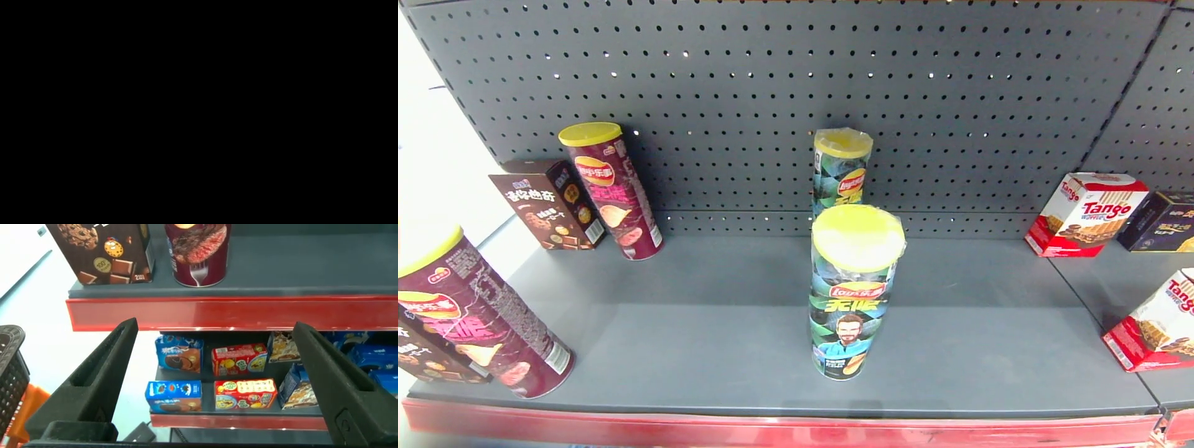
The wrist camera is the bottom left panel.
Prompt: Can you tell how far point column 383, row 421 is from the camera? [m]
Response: 0.068

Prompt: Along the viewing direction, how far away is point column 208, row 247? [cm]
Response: 20.2

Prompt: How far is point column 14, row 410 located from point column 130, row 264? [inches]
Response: 10.5

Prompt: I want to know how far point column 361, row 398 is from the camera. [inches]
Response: 3.0

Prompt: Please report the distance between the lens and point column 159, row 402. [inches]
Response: 19.6

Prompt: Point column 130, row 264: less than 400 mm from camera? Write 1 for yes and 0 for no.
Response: 1

